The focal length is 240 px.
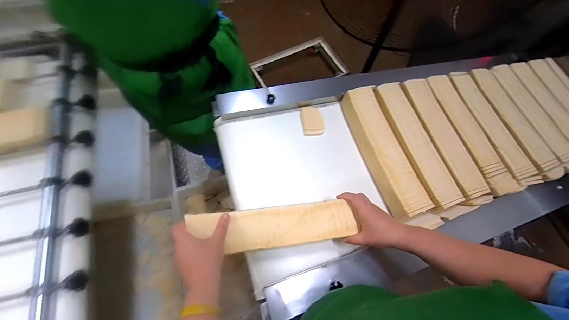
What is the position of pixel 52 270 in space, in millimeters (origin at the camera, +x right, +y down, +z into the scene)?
(-414, 196, 433)

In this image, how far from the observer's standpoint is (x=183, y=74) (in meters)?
0.58

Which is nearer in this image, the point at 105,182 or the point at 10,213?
the point at 10,213

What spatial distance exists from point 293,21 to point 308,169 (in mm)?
2266

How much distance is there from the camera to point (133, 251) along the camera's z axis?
1222mm

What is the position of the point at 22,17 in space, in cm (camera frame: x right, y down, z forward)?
(-105.5, -57.2, 97.7)

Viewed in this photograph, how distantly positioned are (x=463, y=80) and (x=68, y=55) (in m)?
1.05

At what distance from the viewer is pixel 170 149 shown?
1401mm

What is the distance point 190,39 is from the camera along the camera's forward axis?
0.52 m

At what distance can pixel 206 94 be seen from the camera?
662 mm

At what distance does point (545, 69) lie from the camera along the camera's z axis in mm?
786

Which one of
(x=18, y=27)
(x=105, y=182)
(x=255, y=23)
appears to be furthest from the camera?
(x=255, y=23)

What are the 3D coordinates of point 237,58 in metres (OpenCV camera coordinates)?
(-0.128, -0.275, 0.657)

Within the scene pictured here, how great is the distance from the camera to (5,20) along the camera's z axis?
0.96 metres

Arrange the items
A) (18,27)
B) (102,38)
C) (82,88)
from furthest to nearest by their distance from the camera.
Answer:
(18,27) > (82,88) > (102,38)

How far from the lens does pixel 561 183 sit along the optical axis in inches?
30.58

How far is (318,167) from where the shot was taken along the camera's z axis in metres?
0.64

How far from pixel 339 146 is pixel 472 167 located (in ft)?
1.10

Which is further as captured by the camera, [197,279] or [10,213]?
[10,213]

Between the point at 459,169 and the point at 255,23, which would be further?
the point at 255,23

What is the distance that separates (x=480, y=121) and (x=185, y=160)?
1.35 metres

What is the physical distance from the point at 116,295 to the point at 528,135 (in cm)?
166.1

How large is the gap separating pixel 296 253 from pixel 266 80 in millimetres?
1892
